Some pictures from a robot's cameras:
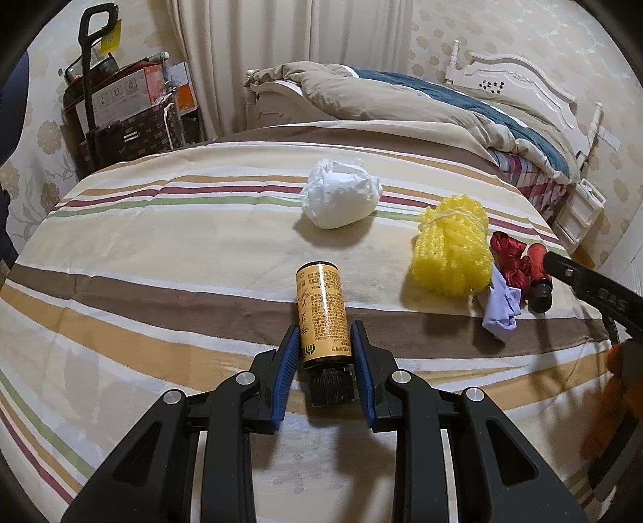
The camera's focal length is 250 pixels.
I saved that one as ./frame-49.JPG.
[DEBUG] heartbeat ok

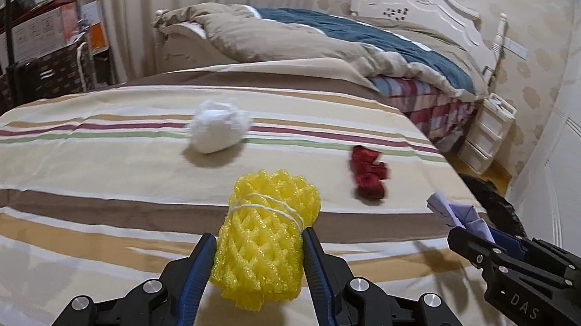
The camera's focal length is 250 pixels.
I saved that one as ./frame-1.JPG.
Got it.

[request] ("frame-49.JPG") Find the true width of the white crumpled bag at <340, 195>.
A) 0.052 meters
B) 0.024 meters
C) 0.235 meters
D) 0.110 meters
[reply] A
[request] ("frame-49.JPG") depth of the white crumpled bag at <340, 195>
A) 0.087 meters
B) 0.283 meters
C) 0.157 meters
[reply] C
